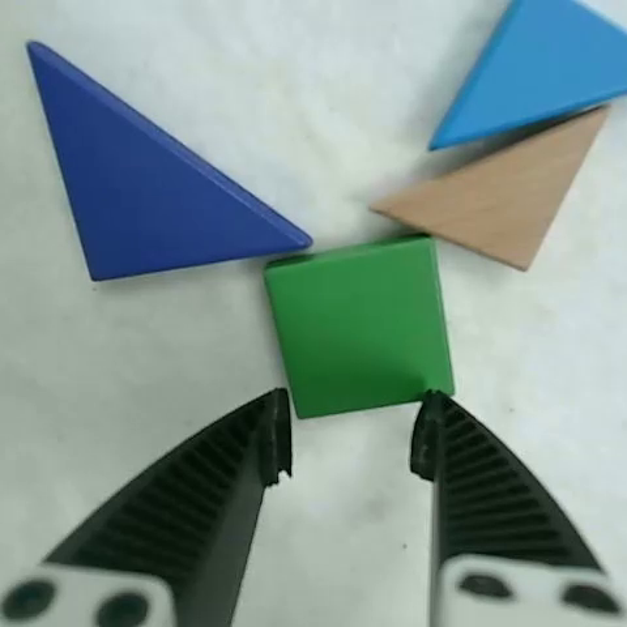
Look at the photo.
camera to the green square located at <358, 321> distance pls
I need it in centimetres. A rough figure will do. Approximately 12 centimetres
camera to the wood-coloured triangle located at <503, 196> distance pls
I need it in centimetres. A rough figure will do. Approximately 11 centimetres
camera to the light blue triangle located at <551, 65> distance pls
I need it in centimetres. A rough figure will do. Approximately 10 centimetres
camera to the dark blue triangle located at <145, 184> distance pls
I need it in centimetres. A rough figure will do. Approximately 12 centimetres
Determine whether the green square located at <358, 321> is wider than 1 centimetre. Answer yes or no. Yes
